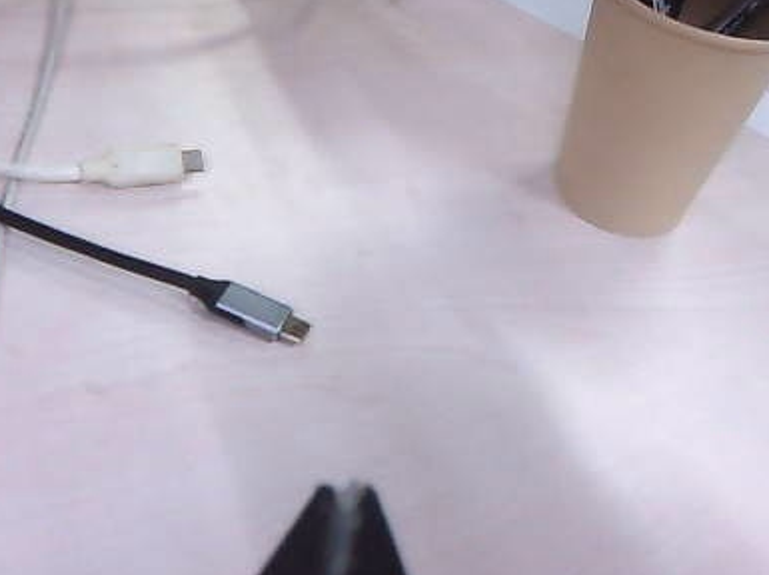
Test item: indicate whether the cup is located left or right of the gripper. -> right
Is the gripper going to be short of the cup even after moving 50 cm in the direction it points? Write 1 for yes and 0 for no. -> 0
